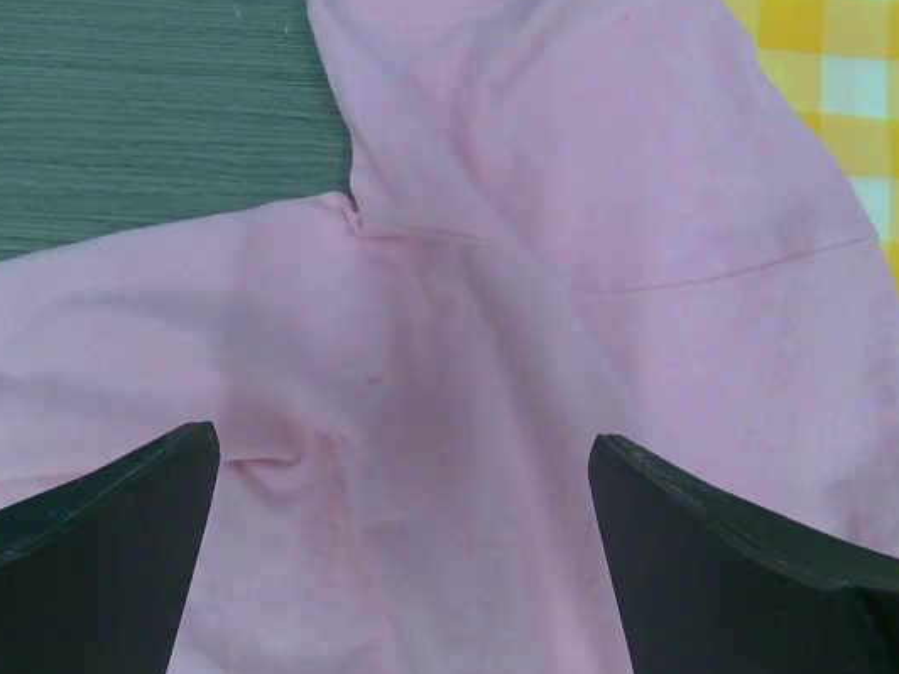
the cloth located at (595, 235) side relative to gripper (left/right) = right
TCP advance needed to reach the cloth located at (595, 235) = 11.7 centimetres
